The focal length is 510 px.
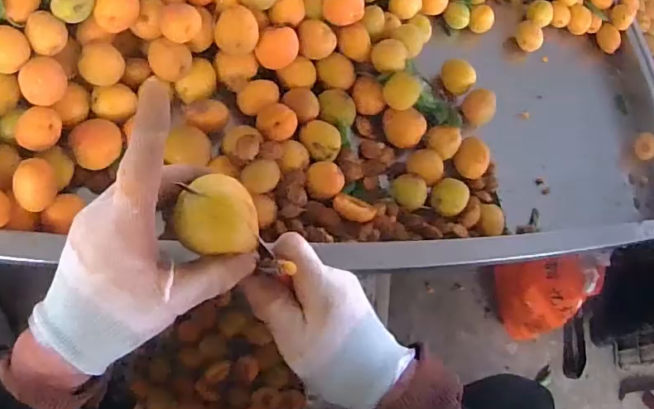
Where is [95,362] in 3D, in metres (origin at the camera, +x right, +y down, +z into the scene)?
(-0.124, 0.094, 0.259)

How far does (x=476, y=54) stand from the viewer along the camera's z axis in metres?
0.717

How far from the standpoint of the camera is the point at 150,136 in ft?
0.809

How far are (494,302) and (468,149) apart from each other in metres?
0.546

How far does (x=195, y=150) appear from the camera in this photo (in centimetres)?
47.6

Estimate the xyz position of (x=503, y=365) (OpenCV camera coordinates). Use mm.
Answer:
(383, 335, 989)

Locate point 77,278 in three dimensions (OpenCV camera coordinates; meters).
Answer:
(-0.130, 0.043, 0.248)

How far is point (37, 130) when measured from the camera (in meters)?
0.391

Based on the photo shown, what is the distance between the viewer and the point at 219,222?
292mm

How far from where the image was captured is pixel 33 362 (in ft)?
0.840

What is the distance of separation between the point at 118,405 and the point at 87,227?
0.155 meters

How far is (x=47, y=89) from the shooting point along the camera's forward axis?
1.277 ft

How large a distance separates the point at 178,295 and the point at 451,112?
41.0cm

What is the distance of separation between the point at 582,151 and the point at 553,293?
31.5cm

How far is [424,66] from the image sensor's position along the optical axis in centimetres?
67.0

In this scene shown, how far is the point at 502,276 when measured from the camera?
1005 millimetres
